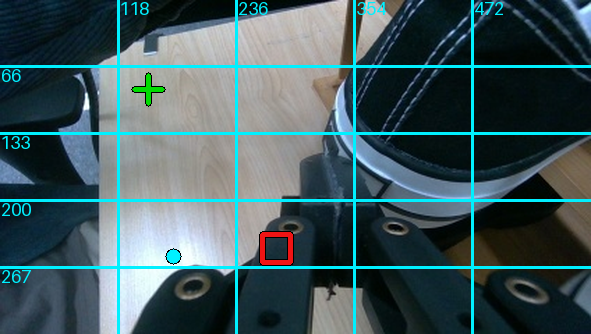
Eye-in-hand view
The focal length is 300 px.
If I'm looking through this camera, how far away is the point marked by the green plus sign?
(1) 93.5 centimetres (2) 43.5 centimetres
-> 2
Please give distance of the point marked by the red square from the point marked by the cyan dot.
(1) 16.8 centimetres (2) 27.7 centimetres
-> 2
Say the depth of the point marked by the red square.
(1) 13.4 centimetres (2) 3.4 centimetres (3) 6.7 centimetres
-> 3
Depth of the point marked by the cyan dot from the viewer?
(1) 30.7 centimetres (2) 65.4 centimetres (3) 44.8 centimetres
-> 1
